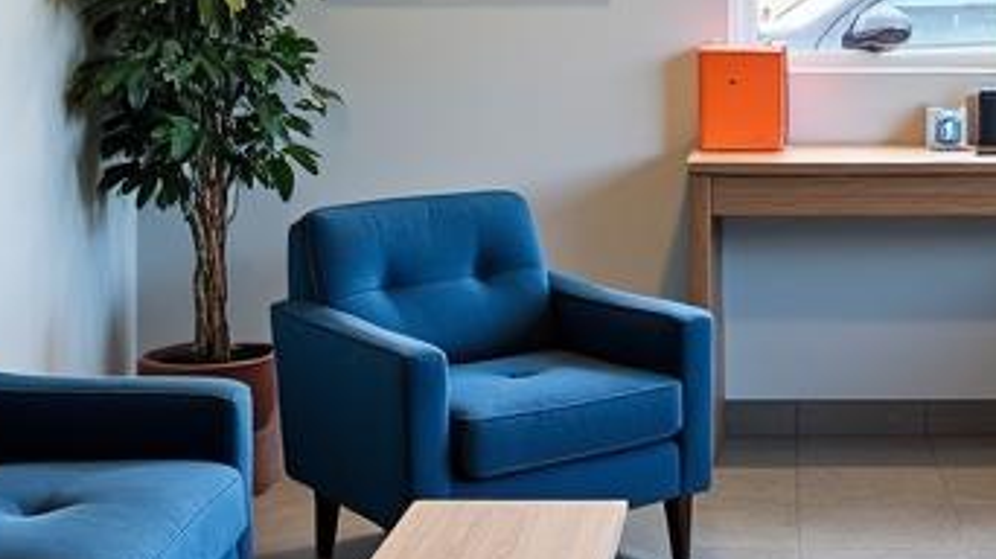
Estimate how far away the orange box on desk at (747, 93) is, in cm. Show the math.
Edges: (742, 46), (742, 156)
Actual size ≈ 31.8 cm
Apparent size = 156 - 46 = 110 px
Focal length ≈ 2310 px
Distance = focal length · actual size / apparent size = 2310 · 31.8 / 110 = 667.8 cm
